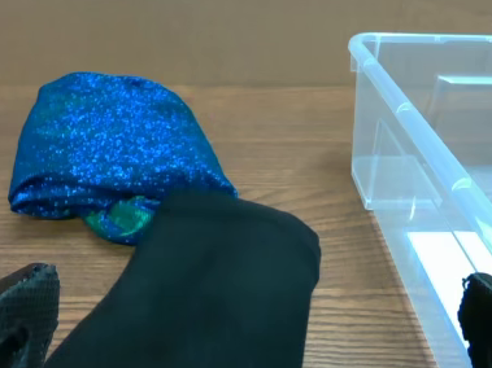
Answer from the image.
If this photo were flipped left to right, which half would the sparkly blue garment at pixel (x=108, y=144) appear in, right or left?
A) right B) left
A)
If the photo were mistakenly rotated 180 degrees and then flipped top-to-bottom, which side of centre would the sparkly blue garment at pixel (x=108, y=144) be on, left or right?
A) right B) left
A)
